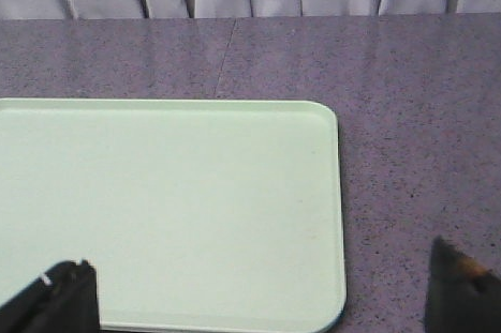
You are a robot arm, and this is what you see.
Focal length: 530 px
Operator: What's the approach distance from the fingertips to the tray at pixel <200, 205>? (Unit: metres)
Robot: about 0.287 meters
Operator: Should the TCP slide left or right to align with the tray at pixel <200, 205>?
Robot: left
